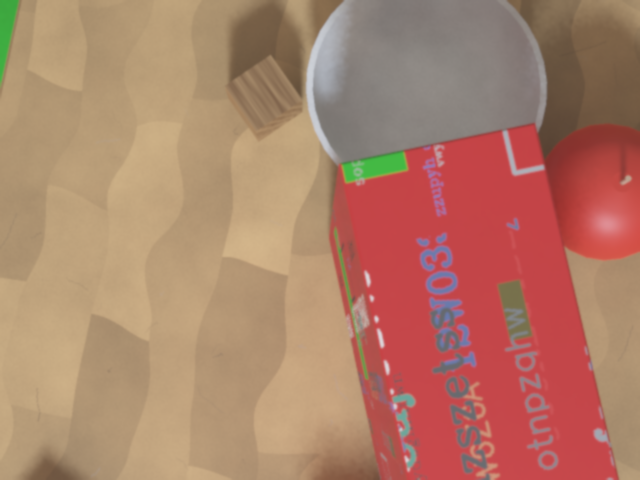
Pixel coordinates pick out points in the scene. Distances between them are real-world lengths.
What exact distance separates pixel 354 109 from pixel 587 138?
11.7 centimetres

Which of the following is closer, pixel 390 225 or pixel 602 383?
pixel 390 225

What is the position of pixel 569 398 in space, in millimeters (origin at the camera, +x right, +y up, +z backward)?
(77, -49, -363)

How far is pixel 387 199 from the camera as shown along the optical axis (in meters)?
0.369

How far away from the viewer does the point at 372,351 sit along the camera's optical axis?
405 mm

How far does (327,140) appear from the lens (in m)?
0.558

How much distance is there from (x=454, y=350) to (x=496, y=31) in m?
0.259

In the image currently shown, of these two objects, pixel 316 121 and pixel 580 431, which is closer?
pixel 580 431

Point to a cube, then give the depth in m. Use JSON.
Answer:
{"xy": [264, 98], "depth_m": 0.565}

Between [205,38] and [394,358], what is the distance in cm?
28.2

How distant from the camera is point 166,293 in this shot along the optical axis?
1.907 feet

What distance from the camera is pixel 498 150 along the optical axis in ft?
1.219

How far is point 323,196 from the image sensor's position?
1.926 ft

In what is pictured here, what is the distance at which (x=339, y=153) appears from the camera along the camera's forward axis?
22.25 inches

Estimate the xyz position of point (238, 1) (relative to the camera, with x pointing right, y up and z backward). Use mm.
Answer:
(-42, 121, -598)

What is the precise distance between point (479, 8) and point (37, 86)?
0.224 meters

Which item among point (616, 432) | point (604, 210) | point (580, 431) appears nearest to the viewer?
point (580, 431)

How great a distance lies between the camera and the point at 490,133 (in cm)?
37.2
